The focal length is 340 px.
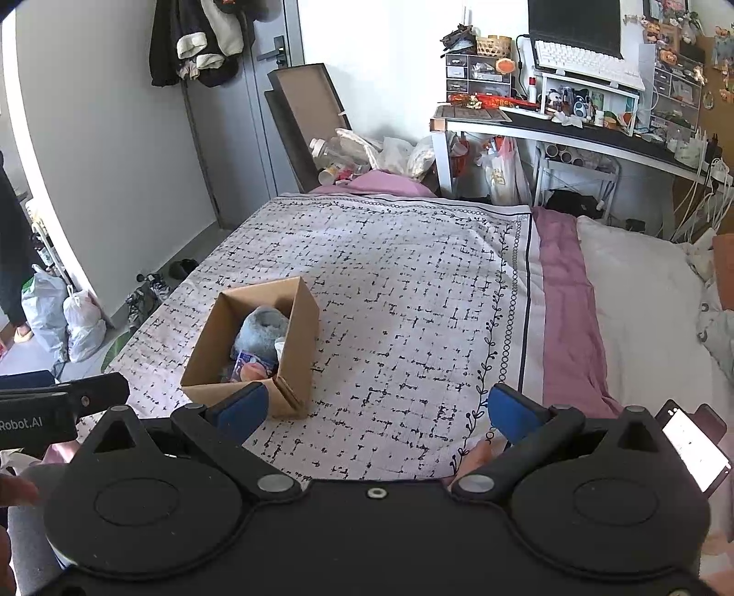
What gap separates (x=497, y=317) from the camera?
54.2 cm

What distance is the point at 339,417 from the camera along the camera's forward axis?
427 millimetres

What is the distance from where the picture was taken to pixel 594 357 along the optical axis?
421 millimetres

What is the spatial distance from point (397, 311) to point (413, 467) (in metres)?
0.268

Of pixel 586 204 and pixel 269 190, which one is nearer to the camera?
pixel 586 204

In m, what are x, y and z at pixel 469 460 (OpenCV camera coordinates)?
(0.109, 0.187, 0.364)

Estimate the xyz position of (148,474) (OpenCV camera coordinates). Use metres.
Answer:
(-0.044, 0.034, 0.049)

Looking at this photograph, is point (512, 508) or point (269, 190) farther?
point (269, 190)

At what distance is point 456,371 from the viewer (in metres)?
0.470

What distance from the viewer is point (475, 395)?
0.437m

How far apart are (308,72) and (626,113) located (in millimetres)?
1173

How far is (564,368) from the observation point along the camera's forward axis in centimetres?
43.2

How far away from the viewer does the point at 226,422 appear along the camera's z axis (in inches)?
3.77

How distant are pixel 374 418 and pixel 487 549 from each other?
15.77 inches

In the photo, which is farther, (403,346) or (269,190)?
(269,190)

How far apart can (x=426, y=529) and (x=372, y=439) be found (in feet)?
1.238

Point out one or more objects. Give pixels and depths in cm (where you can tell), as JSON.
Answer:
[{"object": "box", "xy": [294, 367], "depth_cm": 41.3}, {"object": "phone", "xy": [693, 443]}, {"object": "plush", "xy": [262, 328], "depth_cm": 46.5}, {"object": "white pillow", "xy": [643, 312], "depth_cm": 51.6}]

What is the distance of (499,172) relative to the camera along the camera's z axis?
1.064 meters
